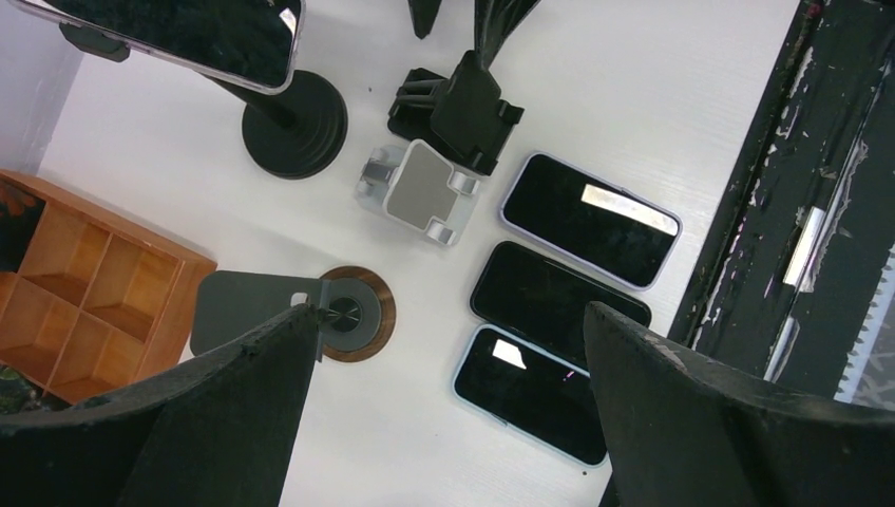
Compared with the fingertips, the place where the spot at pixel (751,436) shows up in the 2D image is lower.
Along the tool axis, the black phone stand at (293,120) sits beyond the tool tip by 31.1 centimetres.
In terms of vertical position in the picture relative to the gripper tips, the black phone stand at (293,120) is further up.
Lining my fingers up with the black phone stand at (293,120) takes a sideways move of 15.5 centimetres left.
